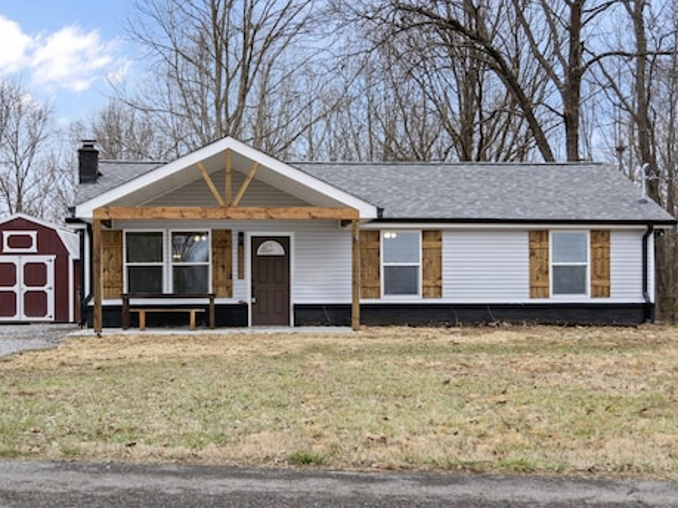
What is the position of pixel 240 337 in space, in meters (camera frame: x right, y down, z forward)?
(-1.97, 1.66, 15.19)

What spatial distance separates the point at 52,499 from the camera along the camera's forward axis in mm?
4395

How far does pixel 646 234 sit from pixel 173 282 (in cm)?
1098

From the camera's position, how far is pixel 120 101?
30080 mm

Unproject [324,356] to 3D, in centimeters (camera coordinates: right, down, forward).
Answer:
(-23, 161, 1197)

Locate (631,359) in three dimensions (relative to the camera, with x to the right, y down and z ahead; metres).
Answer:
(4.29, 1.56, 11.51)

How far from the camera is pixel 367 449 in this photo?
572 cm

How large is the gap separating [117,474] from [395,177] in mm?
15676

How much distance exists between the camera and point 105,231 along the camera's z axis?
55.7 ft

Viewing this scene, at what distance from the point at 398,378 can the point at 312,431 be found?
3285 mm

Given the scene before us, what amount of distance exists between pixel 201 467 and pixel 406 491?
1.47 metres

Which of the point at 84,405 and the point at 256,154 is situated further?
the point at 256,154

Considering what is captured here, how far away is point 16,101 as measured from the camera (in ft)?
113

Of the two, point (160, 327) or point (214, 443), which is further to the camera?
point (160, 327)

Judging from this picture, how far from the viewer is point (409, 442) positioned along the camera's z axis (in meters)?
5.97

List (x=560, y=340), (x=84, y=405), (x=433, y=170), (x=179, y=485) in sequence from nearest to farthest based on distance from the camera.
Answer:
(x=179, y=485) → (x=84, y=405) → (x=560, y=340) → (x=433, y=170)

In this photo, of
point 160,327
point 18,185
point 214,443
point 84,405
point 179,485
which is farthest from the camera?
point 18,185

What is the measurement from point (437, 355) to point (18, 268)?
13891 millimetres

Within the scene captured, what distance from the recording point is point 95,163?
1824 centimetres

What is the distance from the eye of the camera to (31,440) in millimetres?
5926

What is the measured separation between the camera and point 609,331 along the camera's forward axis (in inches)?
667

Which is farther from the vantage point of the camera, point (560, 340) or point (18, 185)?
point (18, 185)

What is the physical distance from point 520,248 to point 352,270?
4036mm
